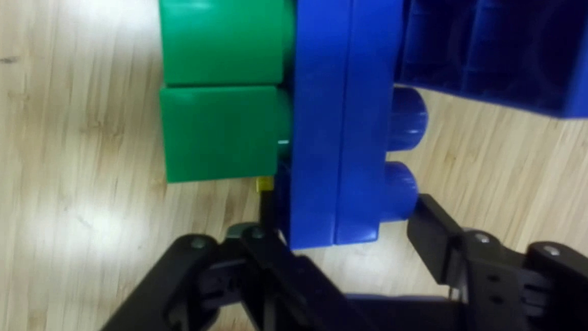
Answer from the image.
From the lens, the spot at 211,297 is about 4.5 inches away.
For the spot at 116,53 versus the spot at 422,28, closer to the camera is the spot at 422,28.
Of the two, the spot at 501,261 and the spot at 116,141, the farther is the spot at 116,141.
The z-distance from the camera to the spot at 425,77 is 5.0 inches.
